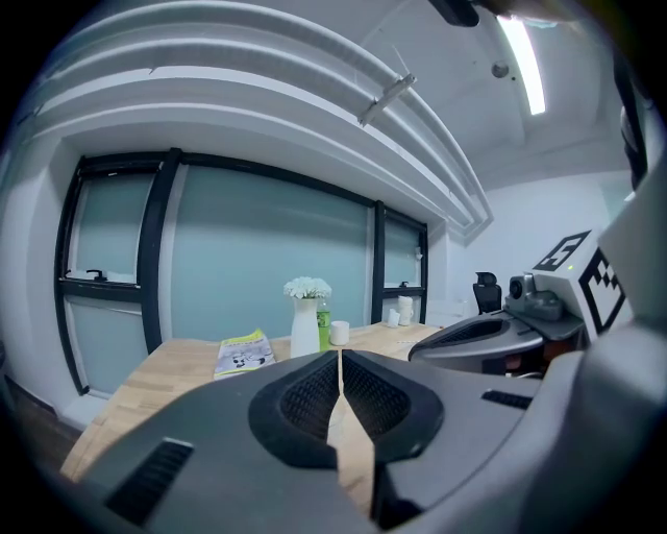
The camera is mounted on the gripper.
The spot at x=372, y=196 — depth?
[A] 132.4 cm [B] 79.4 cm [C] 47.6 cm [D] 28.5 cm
[A]

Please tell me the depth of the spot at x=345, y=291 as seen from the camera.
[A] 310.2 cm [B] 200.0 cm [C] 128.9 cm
[C]

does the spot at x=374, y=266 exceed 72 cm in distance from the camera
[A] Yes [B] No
[A]

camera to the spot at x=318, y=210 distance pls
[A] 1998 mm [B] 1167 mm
[B]

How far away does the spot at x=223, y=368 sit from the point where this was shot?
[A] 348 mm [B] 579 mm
[A]

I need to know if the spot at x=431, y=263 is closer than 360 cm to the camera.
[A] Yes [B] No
[A]

